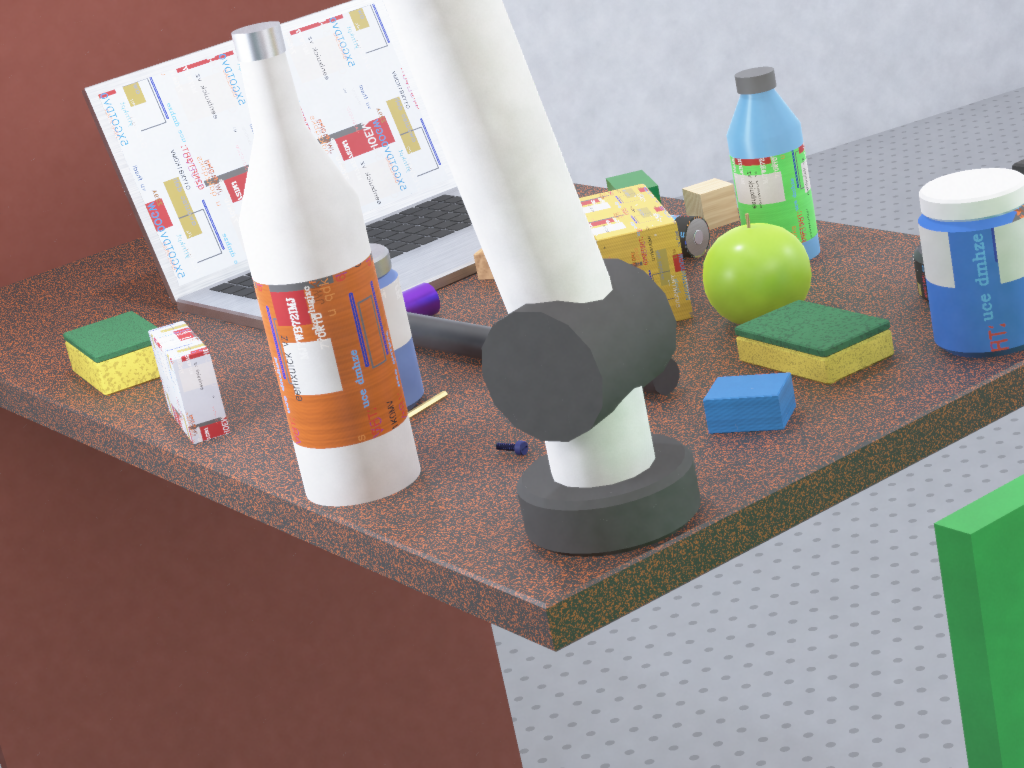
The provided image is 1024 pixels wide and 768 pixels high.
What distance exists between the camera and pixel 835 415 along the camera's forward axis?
1.36 metres

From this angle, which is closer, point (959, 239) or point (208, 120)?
point (959, 239)

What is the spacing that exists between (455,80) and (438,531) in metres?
0.29

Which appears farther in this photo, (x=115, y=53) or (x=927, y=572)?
(x=927, y=572)

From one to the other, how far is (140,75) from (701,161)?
3.16 meters

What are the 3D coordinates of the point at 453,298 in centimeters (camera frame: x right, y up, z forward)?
(-4.7, 6.9, 174.7)

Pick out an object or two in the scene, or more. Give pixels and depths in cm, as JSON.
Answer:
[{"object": "block", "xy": [749, 403], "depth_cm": 135.1}, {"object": "bolt", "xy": [515, 447], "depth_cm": 139.4}]

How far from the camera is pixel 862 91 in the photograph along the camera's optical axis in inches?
199.50

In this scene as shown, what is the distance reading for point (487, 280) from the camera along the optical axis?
69.90 inches

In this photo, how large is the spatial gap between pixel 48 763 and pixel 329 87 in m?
0.74

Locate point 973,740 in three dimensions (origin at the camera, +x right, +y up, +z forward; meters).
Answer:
(0.193, -0.149, 0.909)

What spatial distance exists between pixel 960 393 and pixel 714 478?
0.17 metres

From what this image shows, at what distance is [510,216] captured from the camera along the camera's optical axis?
46.90 inches

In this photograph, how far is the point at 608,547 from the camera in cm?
122.3

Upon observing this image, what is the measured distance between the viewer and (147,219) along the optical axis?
73.25 inches

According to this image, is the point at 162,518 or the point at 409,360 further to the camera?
the point at 162,518

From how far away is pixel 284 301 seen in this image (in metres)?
1.33

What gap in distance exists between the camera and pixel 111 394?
5.532 feet
